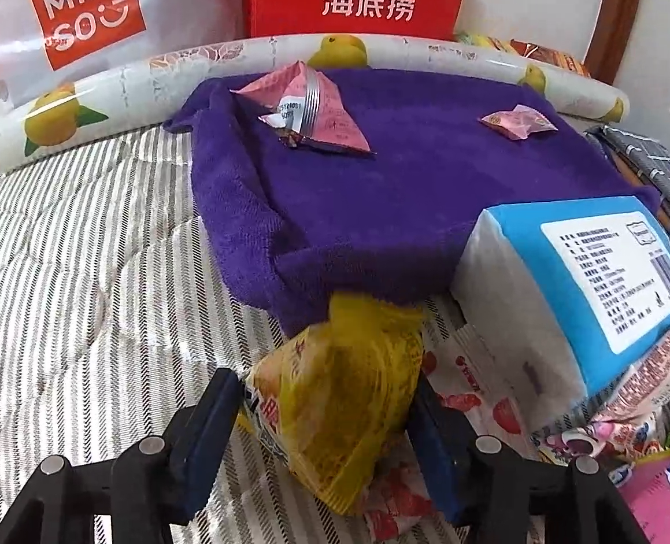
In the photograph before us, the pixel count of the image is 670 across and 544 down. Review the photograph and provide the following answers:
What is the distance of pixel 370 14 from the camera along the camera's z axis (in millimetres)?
286

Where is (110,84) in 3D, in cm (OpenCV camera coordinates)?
(-17.5, -15.2, 21.1)

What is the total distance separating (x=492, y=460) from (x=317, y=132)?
20.8cm

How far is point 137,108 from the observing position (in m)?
0.234

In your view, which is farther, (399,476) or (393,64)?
(393,64)

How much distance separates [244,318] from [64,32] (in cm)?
28.2

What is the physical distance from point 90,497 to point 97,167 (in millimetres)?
255

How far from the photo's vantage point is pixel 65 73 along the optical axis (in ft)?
0.649

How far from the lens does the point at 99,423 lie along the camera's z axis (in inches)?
4.74

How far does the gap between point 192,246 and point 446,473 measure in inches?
6.64

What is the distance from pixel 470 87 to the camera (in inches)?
12.35

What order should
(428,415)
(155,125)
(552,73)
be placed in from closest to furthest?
(428,415) < (155,125) < (552,73)

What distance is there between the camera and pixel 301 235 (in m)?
0.190

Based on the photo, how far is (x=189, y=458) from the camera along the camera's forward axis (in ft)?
0.226

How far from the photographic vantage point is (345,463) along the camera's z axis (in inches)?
3.76

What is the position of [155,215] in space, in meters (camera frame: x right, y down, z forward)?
(-0.110, -0.036, 0.198)

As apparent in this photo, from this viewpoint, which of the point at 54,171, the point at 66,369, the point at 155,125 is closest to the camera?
the point at 66,369

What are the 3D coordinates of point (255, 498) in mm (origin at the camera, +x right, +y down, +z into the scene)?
(-30, 87, 114)

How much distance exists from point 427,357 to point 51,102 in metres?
0.322

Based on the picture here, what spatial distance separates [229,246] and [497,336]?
0.121 metres

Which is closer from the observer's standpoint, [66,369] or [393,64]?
[66,369]

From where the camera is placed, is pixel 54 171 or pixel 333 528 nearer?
pixel 333 528

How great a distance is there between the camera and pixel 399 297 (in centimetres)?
15.6
